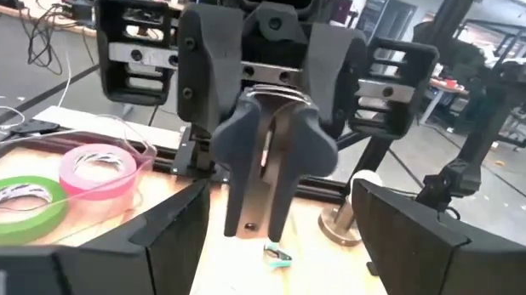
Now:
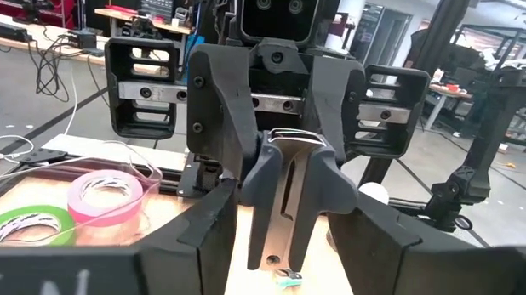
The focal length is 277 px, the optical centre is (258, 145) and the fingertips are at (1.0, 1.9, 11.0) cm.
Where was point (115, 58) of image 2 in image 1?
[106, 16]
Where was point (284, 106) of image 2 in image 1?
[281, 77]
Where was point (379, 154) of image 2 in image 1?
[378, 134]
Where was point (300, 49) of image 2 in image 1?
[300, 18]
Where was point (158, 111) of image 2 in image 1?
[151, 78]
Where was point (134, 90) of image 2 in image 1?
[124, 52]
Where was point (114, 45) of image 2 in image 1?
[105, 1]
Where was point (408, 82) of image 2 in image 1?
[414, 59]
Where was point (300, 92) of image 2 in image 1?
[298, 63]
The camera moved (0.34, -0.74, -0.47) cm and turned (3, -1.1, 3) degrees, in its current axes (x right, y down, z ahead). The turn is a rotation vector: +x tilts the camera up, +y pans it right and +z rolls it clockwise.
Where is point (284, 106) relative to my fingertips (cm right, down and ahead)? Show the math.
In image 1: (281, 77)
Lens distortion: small
With the camera's turn undone = (281, 77) rotated by (-3, 1.1, -3) degrees = (283, 91)
Parallax in y = 91 - 106 = -15 px
Pixels from centre = 91 - 145 = -54 px
Depth = (focal length * move down - pixels from centre * move ahead) / parallax = (277 * (-0.74) - (-54) * (-0.47)) / (-15) = (-204.98 - 25.38) / (-15) = -230.36 / (-15) = 15.4 cm
Right of the camera = (x - centre x) * depth / focal length = (284 - 258) * 15.4 / 277 = 1.4 cm
Down from the camera = (y - centre y) * depth / focal length = (106 - 145) * 15.4 / 277 = -2.2 cm
From the fingertips = (right, down, depth) - fingertips = (1.4, -2.2, 15.4) - (1.0, 1.9, 11.0) = (0.4, -4.1, 4.4) cm
Would the fingertips close on that exact spot? no
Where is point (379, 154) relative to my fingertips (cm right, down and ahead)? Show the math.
In image 1: (378, 134)
Lens distortion: small
With the camera's turn undone = (378, 134) rotated by (-3, 1.1, -3) degrees = (384, 142)
Parallax in y = 142 - 154 = -12 px
Pixels from centre = 142 - 145 = -3 px
Depth = (focal length * move down - pixels from centre * move ahead) / parallax = (277 * (-0.74) - (-3) * (-0.47)) / (-12) = (-204.98 - 1.41) / (-12) = -206.39 / (-12) = 17.2 cm
Right of the camera = (x - centre x) * depth / focal length = (379 - 258) * 17.2 / 277 = 7.5 cm
Down from the camera = (y - centre y) * depth / focal length = (154 - 145) * 17.2 / 277 = 0.6 cm
From the fingertips = (right, down, depth) - fingertips = (7.5, 0.6, 17.2) - (1.0, 1.9, 11.0) = (6.5, -1.3, 6.2) cm
Would the fingertips close on that exact spot? no
